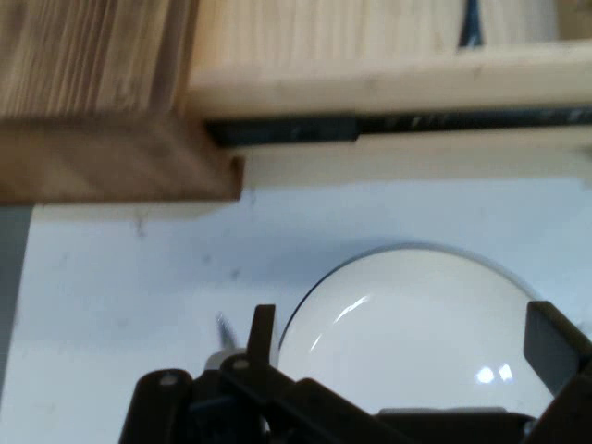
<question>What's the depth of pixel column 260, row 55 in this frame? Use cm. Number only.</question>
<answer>47</answer>
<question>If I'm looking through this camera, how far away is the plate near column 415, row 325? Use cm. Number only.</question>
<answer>38</answer>
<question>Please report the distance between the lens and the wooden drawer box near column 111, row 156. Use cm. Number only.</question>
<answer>39</answer>
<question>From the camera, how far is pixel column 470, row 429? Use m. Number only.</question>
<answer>0.10</answer>
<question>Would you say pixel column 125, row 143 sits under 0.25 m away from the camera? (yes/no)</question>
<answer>No</answer>
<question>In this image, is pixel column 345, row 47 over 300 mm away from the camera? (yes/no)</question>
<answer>Yes</answer>
